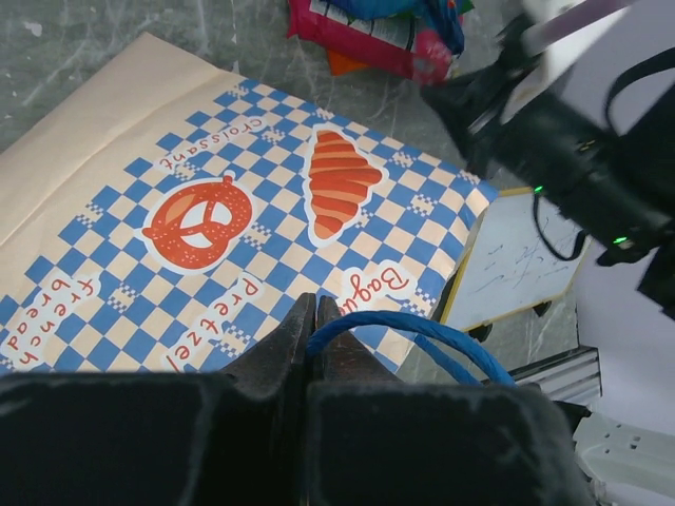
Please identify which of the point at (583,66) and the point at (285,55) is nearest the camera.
The point at (285,55).
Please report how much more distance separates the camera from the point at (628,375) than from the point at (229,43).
29.7 centimeters.
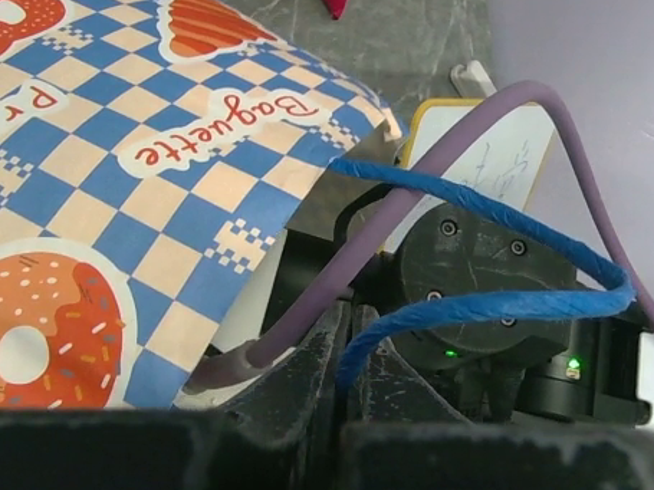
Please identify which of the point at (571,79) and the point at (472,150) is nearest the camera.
The point at (472,150).
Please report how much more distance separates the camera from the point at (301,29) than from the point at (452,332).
38.6 centimeters.
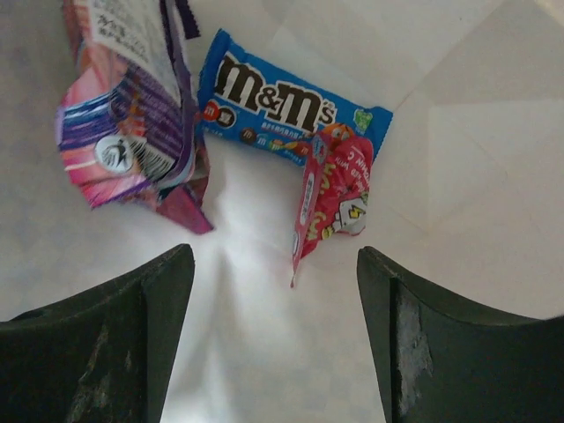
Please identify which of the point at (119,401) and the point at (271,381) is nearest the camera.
The point at (119,401).
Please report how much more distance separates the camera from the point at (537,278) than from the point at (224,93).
10.6 centimeters.
